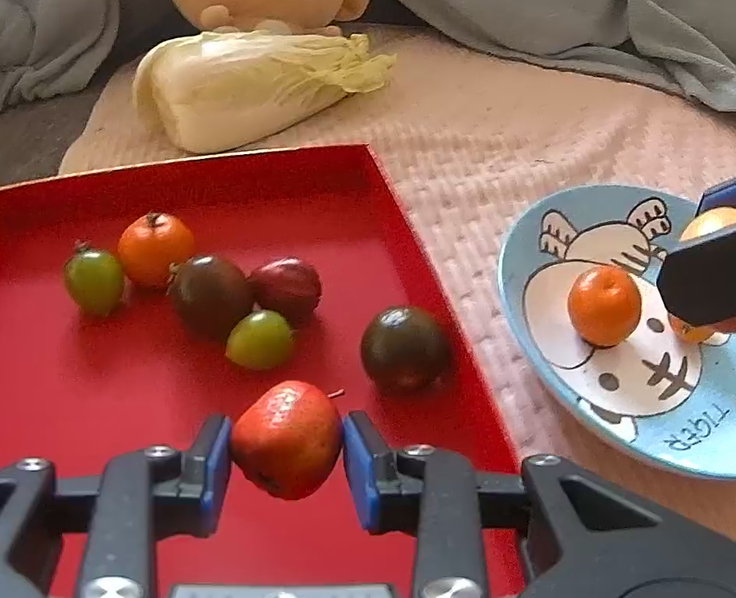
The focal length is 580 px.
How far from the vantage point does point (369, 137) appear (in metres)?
0.385

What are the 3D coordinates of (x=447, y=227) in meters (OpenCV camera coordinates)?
(0.047, -0.042, 0.339)

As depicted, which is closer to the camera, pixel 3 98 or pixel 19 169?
pixel 19 169

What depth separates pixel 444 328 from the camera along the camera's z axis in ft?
0.825

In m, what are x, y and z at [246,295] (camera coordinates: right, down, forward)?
(-0.055, -0.002, 0.259)

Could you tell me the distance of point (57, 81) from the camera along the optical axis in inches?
18.03

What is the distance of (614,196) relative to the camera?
335 mm

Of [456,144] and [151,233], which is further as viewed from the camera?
[456,144]

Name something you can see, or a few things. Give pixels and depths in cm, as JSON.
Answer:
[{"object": "napa cabbage", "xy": [244, 88], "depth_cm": 36.5}, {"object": "pink bedspread", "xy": [547, 150], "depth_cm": 40.3}, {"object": "reddish-purple fruit", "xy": [287, 290], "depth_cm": 26.3}, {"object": "small red fruit", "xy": [287, 438], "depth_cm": 13.8}, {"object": "red tray", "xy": [18, 399], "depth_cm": 23.1}, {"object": "small mandarin", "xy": [156, 247], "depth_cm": 27.4}]

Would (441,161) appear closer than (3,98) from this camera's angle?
Yes

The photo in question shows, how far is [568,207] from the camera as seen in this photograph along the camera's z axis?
0.327 m

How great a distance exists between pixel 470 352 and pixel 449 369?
2.2 cm

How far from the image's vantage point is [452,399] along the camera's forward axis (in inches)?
9.85

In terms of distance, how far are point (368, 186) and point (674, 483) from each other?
24.0 centimetres

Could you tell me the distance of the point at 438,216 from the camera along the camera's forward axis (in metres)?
0.347

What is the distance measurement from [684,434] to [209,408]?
22.0cm

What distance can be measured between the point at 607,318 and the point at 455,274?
8.9 cm

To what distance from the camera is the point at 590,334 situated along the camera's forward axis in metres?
0.270
